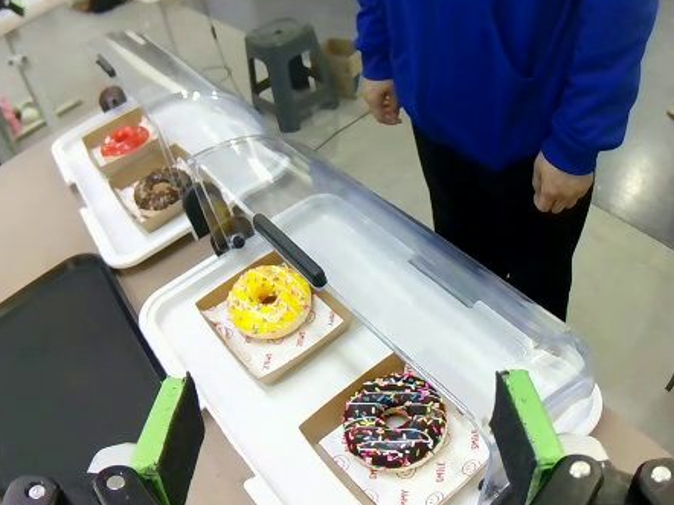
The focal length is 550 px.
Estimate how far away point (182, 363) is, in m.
0.574
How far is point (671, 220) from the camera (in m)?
1.773
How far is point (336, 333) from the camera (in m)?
0.579
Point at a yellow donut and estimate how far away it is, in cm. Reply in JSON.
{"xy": [270, 299], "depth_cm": 60.8}
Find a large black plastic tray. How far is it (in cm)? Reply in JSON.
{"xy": [64, 374], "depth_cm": 58.2}
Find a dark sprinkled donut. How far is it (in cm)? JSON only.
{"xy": [400, 394], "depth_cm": 48.5}
